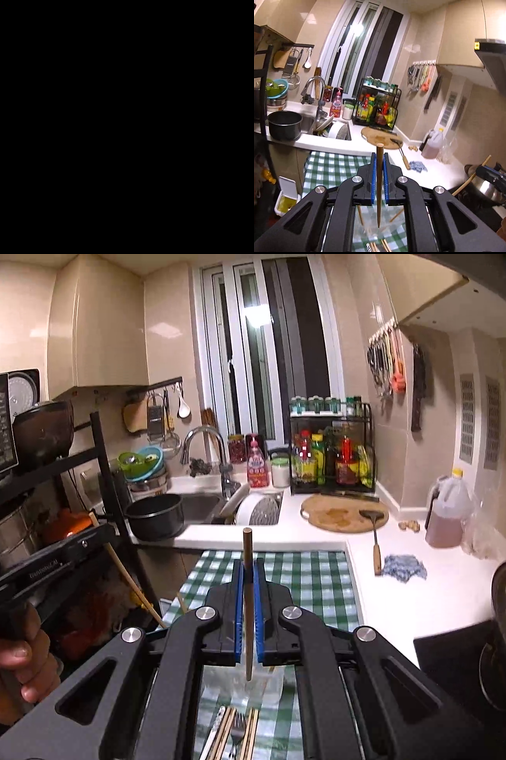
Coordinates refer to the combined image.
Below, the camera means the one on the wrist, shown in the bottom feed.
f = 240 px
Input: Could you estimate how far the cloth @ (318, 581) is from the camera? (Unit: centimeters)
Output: 63.2
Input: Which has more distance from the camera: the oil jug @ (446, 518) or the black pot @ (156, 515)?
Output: black pot
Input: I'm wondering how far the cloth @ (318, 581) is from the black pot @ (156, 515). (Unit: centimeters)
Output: 54.5
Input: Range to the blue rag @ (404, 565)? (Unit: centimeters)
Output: 51.3
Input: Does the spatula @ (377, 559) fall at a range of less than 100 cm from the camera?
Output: Yes
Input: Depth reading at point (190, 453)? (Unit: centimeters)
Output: 130.1
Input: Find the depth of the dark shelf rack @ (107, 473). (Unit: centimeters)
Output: 73.9
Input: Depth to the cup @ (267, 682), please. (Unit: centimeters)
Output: 28.2
